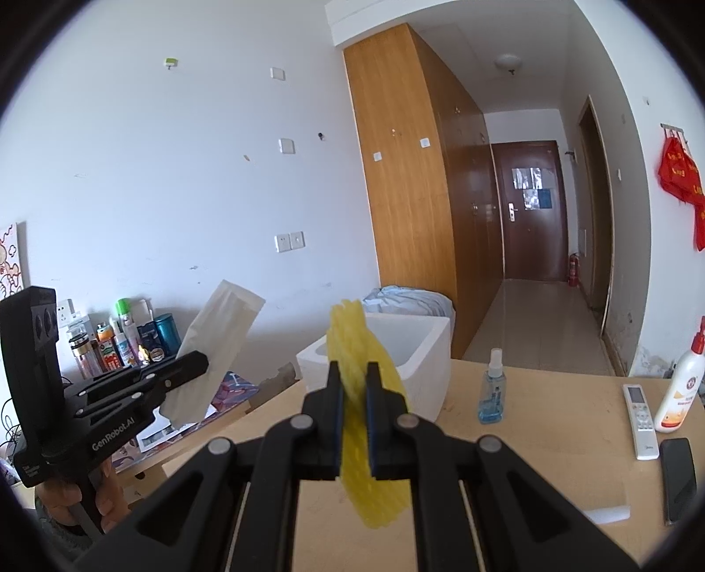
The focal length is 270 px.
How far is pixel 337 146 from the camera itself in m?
1.540

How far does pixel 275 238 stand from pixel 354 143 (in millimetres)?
969

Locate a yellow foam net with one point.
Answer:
(354, 416)

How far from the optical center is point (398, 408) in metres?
0.087

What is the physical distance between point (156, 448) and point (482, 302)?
2.559m

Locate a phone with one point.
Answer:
(678, 474)

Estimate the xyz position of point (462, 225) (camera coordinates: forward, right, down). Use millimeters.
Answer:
(1726, 758, -514)

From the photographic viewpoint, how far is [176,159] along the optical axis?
0.819m

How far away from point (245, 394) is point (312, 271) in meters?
0.981

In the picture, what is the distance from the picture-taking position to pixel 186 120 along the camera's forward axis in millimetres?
805

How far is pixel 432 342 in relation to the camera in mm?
345

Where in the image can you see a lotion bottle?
(678, 387)

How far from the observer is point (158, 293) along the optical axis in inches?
33.14

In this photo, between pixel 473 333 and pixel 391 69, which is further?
pixel 473 333

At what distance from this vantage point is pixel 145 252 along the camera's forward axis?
0.785 metres

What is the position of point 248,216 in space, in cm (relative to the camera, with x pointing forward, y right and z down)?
(113.6, -48.0, -38.2)

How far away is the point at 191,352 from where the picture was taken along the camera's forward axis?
0.565 ft

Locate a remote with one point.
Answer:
[638,418]

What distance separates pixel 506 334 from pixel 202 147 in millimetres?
2504

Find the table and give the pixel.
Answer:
[551,440]

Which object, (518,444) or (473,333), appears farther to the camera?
(473,333)

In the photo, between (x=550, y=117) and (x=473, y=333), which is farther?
(x=550, y=117)
